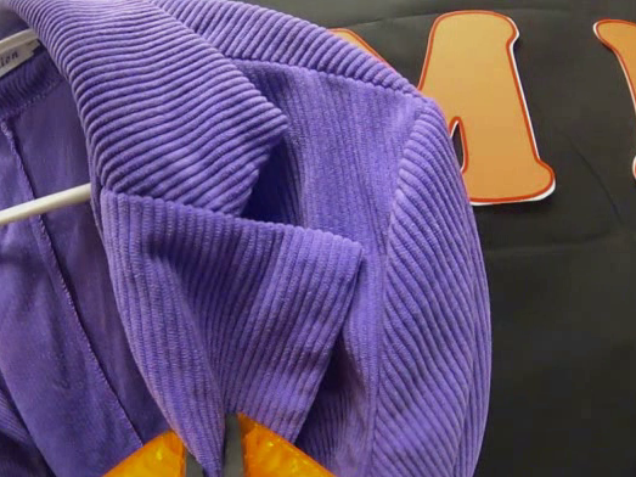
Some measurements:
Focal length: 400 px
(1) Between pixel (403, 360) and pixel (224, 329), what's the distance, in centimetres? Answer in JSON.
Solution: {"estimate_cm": 5.9}
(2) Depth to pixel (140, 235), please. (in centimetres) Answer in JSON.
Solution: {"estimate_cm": 10.5}
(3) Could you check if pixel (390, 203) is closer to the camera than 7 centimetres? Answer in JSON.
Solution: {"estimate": false}
